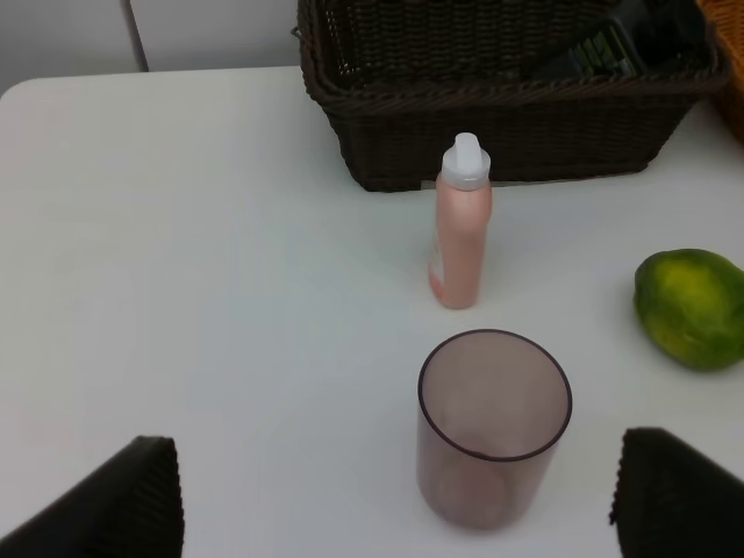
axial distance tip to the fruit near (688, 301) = 27cm
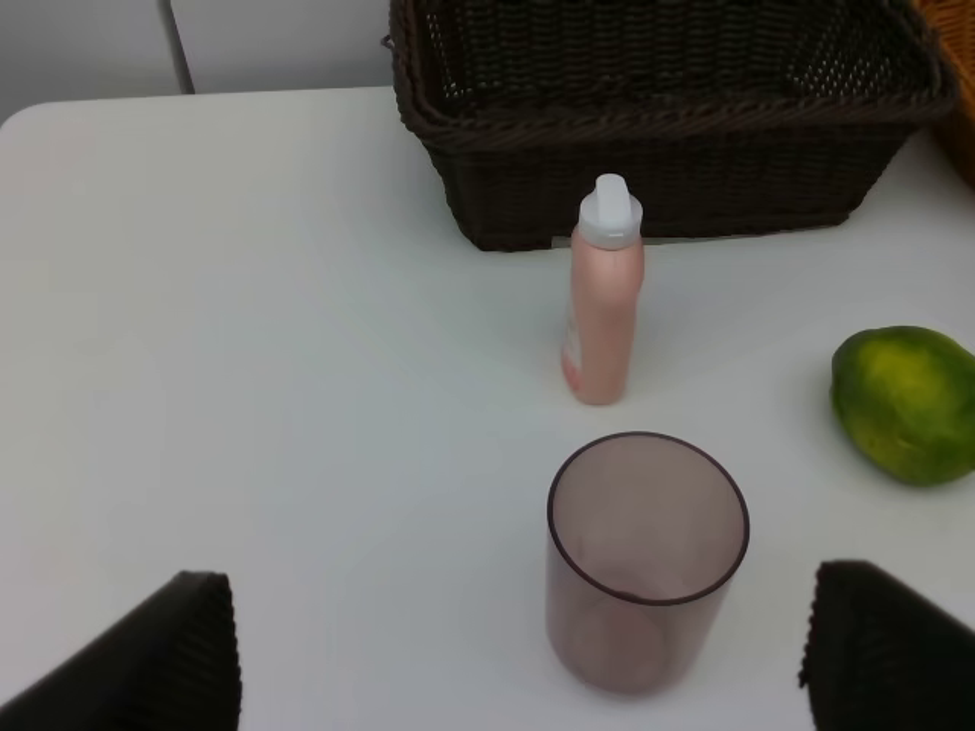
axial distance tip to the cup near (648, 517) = 21cm
